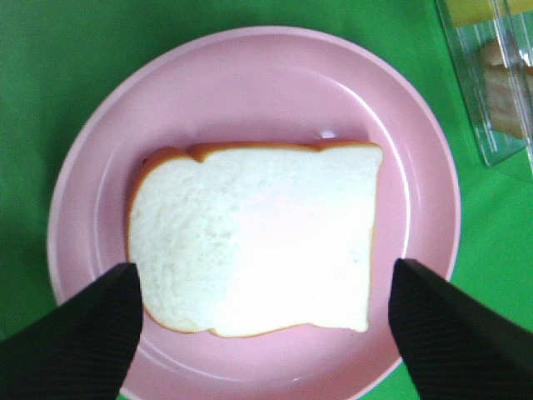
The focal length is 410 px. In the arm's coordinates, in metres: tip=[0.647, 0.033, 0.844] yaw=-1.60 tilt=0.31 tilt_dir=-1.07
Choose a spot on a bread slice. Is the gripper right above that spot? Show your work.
Bread slice: at (251, 233)
Spot straight below the gripper: (215, 212)
Error right in the image ≈ 0.018 m
Error up in the image ≈ -0.011 m
Image right, in the arm's axes = (cos(yaw), sin(yaw)) = (cos(-1.60), sin(-1.60)) = (-0.029, -1.000)
Image up, in the arm's axes = (-sin(yaw), cos(yaw)) = (1.000, -0.029)
Move = error right · image right + error up · image up = 0.018 · (-0.029, -1.000) + (-0.011) · (1.000, -0.029) = (-0.012, -0.018) m
Goal = tip + move = (0.647, 0.033) + (-0.012, -0.018) = (0.635, 0.015) m
Distance to move = √((-0.012)² + (-0.018)²) = 0.022 m
Lined up (within 0.02 m)? 0.022 ≥ 0.02, so no
